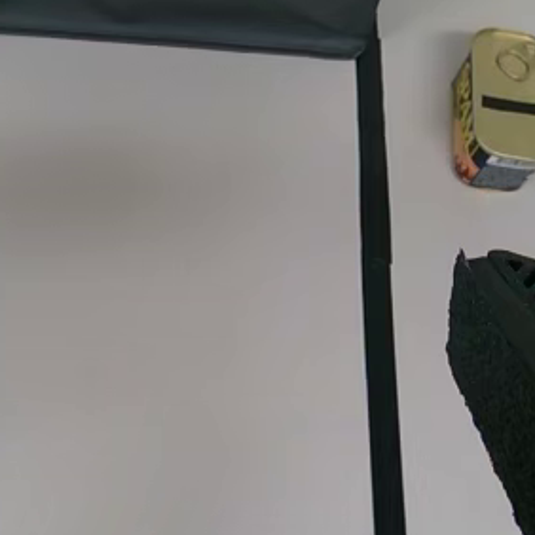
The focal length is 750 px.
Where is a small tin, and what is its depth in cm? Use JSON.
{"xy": [503, 90], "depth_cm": 48.6}
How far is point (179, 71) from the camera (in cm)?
52.7
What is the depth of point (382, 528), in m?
0.409
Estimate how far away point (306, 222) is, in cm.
48.4
